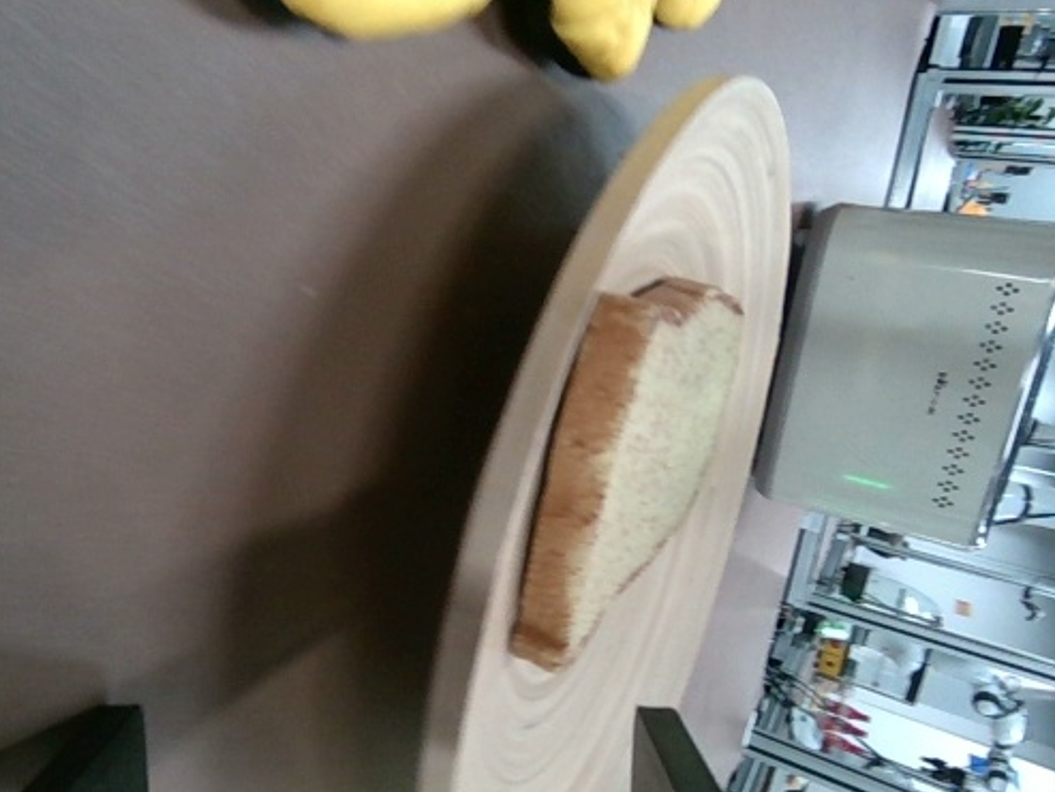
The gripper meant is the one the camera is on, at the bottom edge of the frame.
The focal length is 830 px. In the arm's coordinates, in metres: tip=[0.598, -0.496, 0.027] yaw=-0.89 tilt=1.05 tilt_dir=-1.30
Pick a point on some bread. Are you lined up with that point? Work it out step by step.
Bread: pixel (634, 433)
Going straight down, the gripper lands at: (266, 697)
Gap right in the image ≈ 0.065 m
Gap up in the image ≈ 0.050 m
Image right, in the arm's axes = (cos(yaw), sin(yaw)) = (cos(-0.89), sin(-0.89)) = (0.629, -0.777)
Image up, in the arm's axes = (-sin(yaw), cos(yaw)) = (0.777, 0.629)
Move = gap right × image right + gap up × image up = 0.065 × (0.629, -0.777) + 0.050 × (0.777, 0.629) = (0.080, -0.019) m
Target = tip + move = (0.598, -0.496) + (0.080, -0.019) = (0.678, -0.515) m
Distance to move = √(0.080² + (-0.019)²) = 0.082 m
Lined up (within 0.02 m)? 0.082 ≥ 0.02, so no
